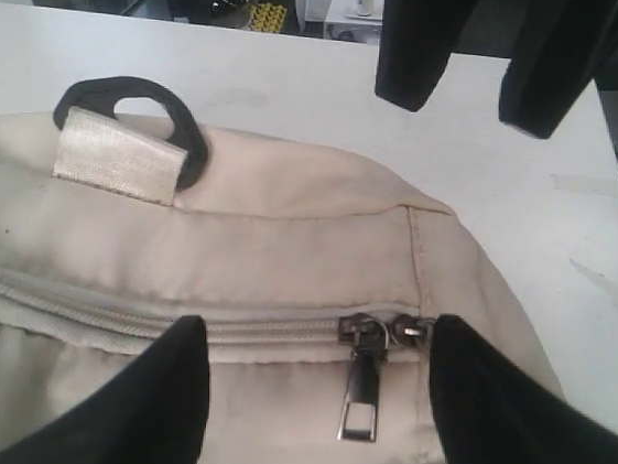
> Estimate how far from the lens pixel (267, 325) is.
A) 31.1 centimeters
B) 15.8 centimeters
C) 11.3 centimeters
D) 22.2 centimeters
B)
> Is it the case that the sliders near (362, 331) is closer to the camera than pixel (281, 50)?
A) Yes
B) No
A)
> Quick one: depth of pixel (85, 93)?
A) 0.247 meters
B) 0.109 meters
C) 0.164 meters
C)
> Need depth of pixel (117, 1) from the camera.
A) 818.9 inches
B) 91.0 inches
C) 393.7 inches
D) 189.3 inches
B)
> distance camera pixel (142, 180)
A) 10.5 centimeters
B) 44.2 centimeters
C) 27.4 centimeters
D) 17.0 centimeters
D)
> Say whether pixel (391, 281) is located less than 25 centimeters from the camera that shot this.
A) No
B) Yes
B)
